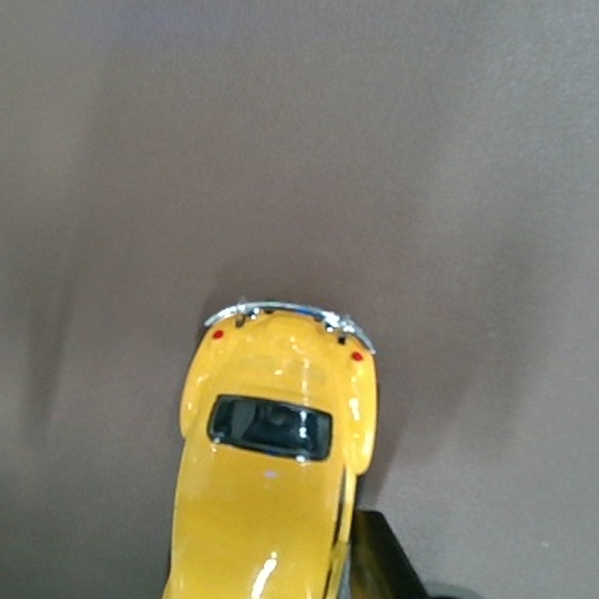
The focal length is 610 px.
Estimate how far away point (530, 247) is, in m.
0.14
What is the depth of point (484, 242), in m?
0.14
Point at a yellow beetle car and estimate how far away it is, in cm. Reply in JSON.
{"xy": [282, 386], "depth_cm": 13.3}
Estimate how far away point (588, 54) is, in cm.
13.2
